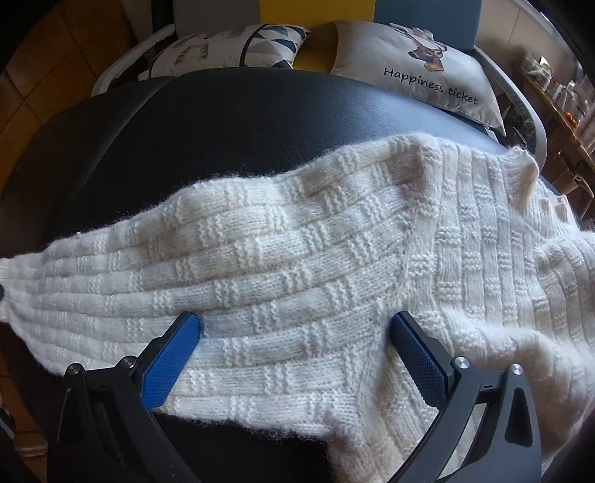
Looking at this photo, what's the depth of the spot at pixel (258,307)? -> 10.7 cm
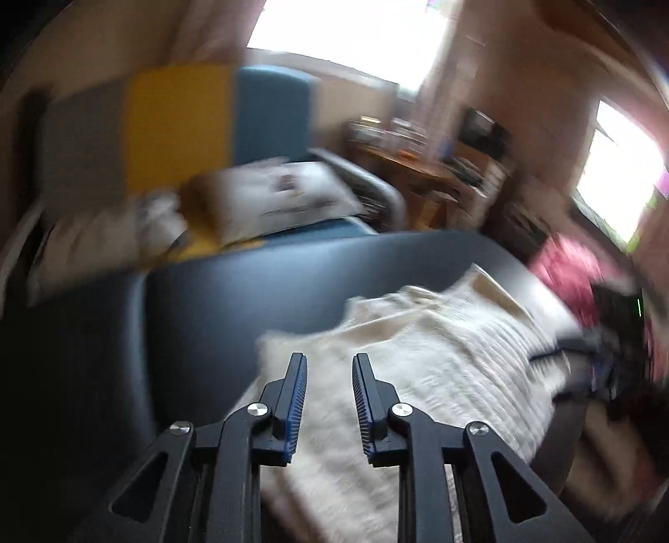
Looking at this photo, what's the depth of the spot at pixel (332,186)? -> 87.2 cm
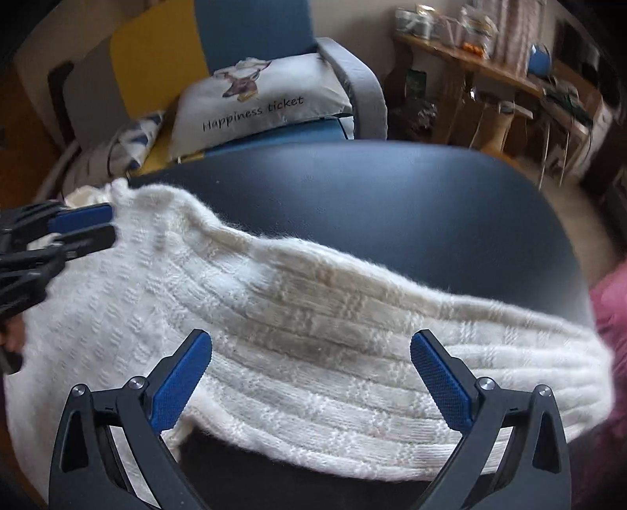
Looking at this photo, what's the depth of the spot at pixel (202,180)? -> 22.3 cm
